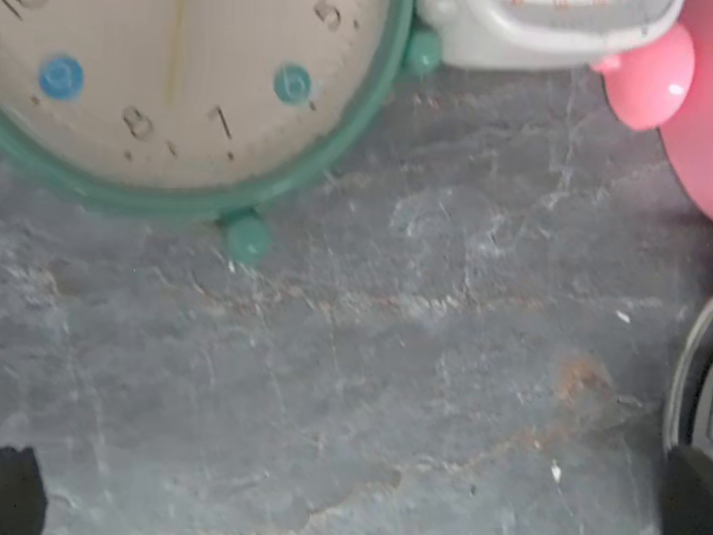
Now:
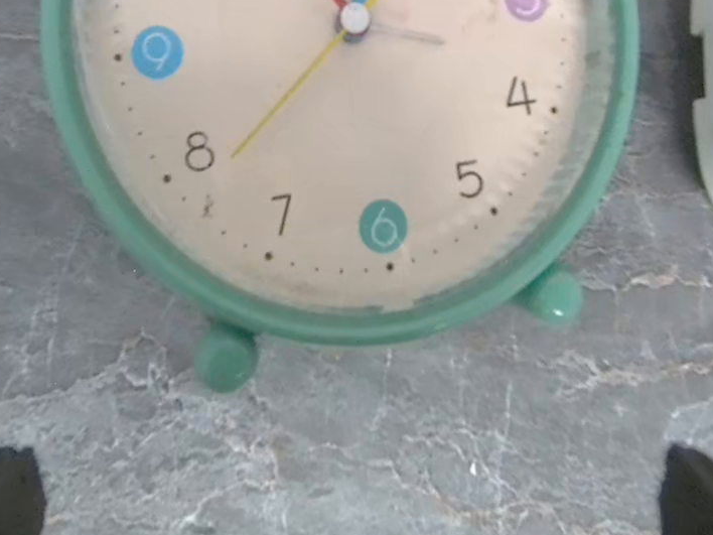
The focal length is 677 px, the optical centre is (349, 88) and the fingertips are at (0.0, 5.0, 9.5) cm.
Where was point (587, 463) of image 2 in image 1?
[328, 251]
